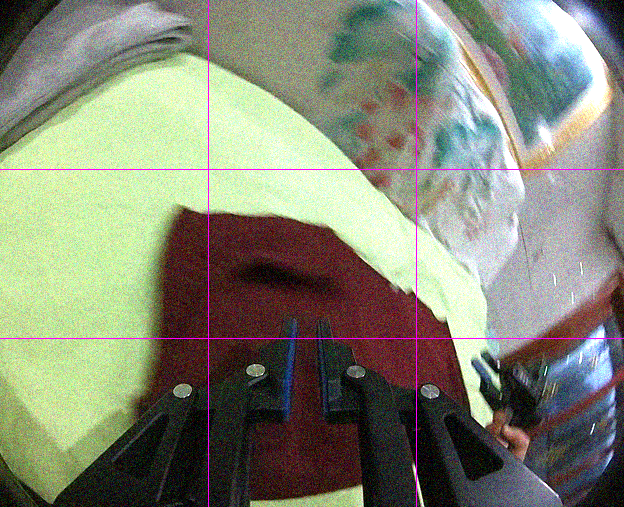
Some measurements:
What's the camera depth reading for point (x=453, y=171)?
49.2 cm
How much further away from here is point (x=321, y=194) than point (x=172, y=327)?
19.9 cm
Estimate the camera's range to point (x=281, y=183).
28.6 cm
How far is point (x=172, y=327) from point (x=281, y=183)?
21.2 cm
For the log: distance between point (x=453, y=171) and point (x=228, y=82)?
53.5 cm
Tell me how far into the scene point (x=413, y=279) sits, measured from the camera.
44.3 cm
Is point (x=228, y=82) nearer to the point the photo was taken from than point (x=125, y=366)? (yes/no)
no
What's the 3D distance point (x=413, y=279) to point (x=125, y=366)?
46.7 cm
